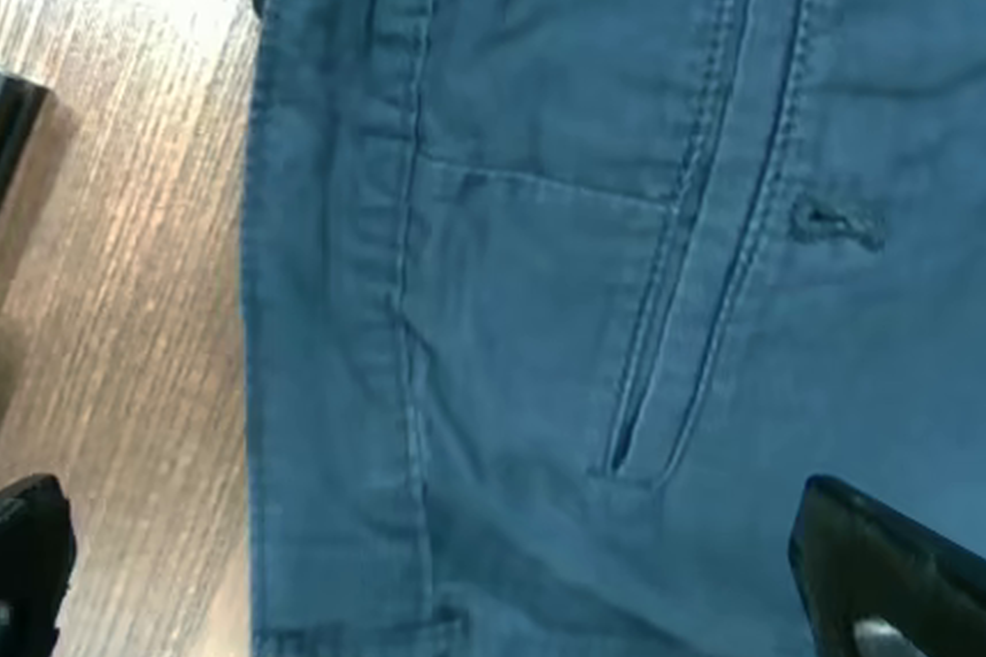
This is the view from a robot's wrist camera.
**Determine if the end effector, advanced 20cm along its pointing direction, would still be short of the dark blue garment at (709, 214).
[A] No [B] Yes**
[A]

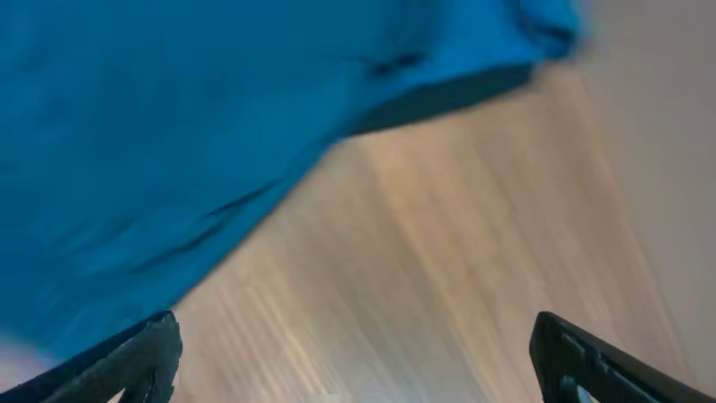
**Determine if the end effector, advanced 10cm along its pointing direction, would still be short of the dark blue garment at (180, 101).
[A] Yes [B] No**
[A]

